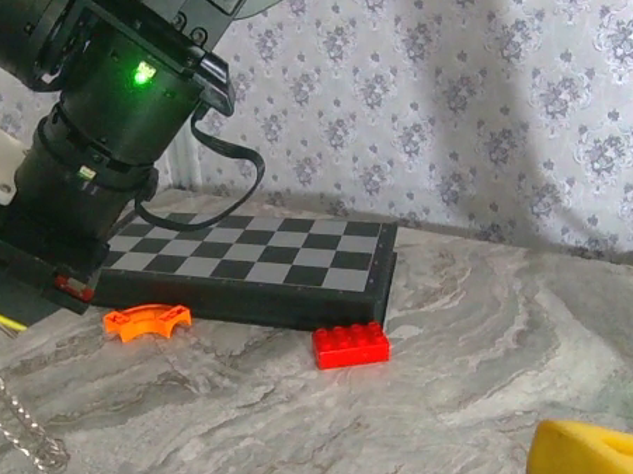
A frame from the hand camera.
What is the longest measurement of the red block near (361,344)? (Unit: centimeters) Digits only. 6
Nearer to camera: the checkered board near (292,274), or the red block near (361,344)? red block
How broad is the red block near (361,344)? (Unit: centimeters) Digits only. 3
